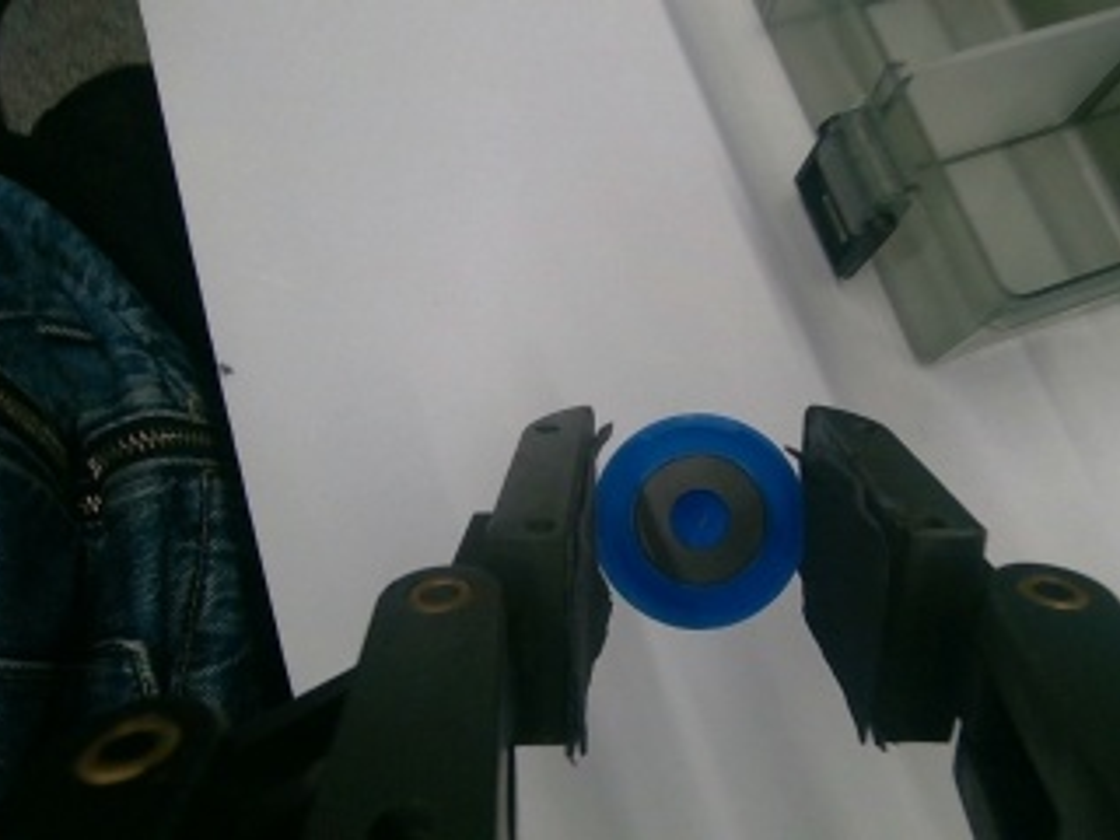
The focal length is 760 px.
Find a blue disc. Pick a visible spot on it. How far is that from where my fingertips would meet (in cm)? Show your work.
Where the fingertips would meet: at (692, 464), depth ≈ 11.2 cm
Blue disc: at (691, 442), depth ≈ 8.7 cm
Ahead = object depth - fingertip depth = 8.7 - 11.2 = -2.5 cm
Right of the fingertips ≈ -0.2 cm
Down from the fingertips ≈ -0.4 cm
Straight-line distance = sqrt(ahead^2 + right^2 + down^2) = sqrt((-2.5)^2 + (-0.2)^2 + (-0.4)^2) = 2.5 cm
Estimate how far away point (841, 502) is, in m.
0.08
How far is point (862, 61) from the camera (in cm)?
14.6
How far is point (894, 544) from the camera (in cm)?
7.0
